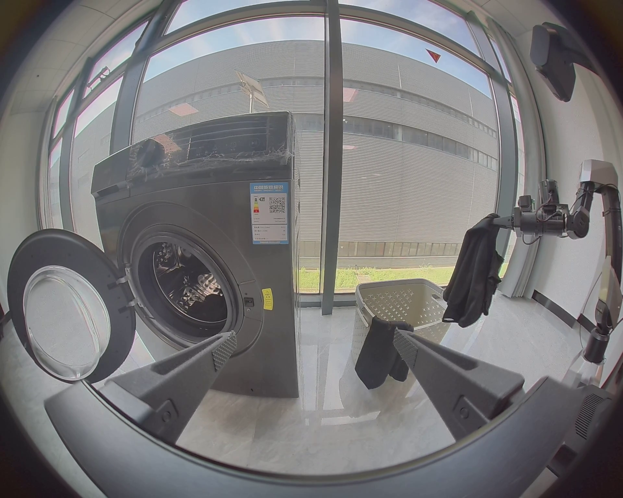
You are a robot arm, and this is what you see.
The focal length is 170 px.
Operator: How much distance separates the camera from point <422, 301> (centimetres)? Return JSON.
Robot: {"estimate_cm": 68.5}
Operator: Between point <303, 229> and point <269, 141>, how far is it (centimetres)? Return JSON.
Robot: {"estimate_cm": 72.0}
Operator: Depth reading at point <303, 229> (centimetres)? Return JSON.
Robot: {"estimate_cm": 96.2}
Operator: Looking from the camera, how much further away is point <436, 165> than point <272, 320> (centimetres)? Return JSON.
Robot: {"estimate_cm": 49.3}
Operator: Going by depth from the camera, is point <342, 266> the nearer one relative to point <211, 208>? Return JSON.
Robot: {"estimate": false}
